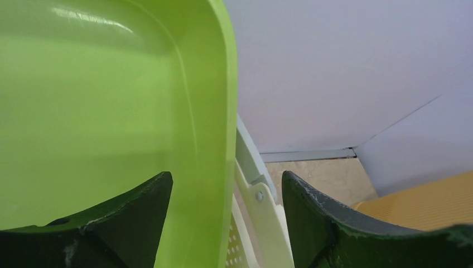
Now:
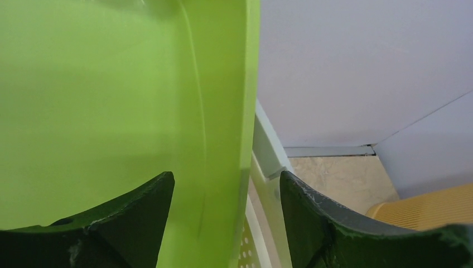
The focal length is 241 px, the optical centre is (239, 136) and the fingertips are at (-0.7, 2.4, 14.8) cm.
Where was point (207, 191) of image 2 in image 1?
[199, 191]
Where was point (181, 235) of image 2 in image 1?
[177, 232]
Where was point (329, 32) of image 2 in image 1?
[303, 56]
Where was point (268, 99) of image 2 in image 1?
[250, 110]
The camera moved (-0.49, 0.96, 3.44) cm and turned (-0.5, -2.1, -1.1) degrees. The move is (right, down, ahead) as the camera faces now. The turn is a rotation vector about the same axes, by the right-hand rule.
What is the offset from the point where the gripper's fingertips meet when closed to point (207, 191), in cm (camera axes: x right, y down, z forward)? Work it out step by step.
Match in image 1: (199, 191)
Lens distortion: small
With the camera's turn undone = (199, 191) rotated by (0.5, 2.1, 1.1) degrees = (207, 188)
Shift in y = 188 - 191 = -3 px, too small to triangulate
Depth ~ 17.5 cm
Right of the camera = (x - centre x) * depth / focal length = (207 - 239) * 17.5 / 241 = -2.3 cm
Down from the camera = (y - centre y) * depth / focal length = (191 - 136) * 17.5 / 241 = 4.0 cm
Offset = (right, down, depth) - fingertips = (-2.3, 4.0, 17.5) - (-0.7, 2.4, 14.8) = (-1.6, 1.6, 2.7) cm
Between the fingers? no
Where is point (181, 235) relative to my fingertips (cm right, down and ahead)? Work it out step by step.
Match in image 1: (177, 232)
Lens distortion: small
With the camera's turn undone = (177, 232) rotated by (0.5, 2.1, 1.1) degrees = (185, 228)
Shift in y = 228 - 235 = -7 px, too small to triangulate
Depth ~ 19.2 cm
Right of the camera = (x - centre x) * depth / focal length = (181 - 239) * 19.2 / 241 = -4.6 cm
Down from the camera = (y - centre y) * depth / focal length = (235 - 136) * 19.2 / 241 = 7.9 cm
Offset = (right, down, depth) - fingertips = (-4.6, 7.9, 19.2) - (-0.7, 2.4, 14.8) = (-3.9, 5.5, 4.4) cm
Between the fingers? no
